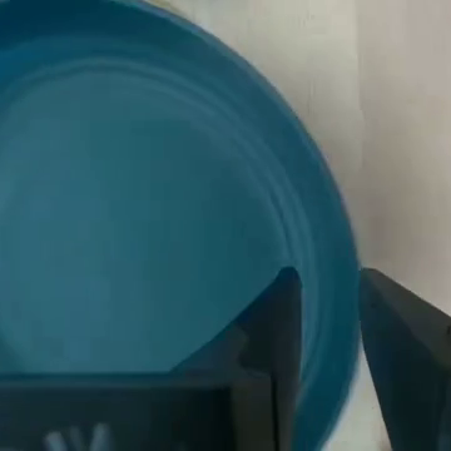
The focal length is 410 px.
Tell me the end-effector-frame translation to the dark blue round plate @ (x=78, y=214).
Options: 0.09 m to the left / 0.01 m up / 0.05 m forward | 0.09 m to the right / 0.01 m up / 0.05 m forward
0.09 m to the left / 0.01 m up / 0.05 m forward
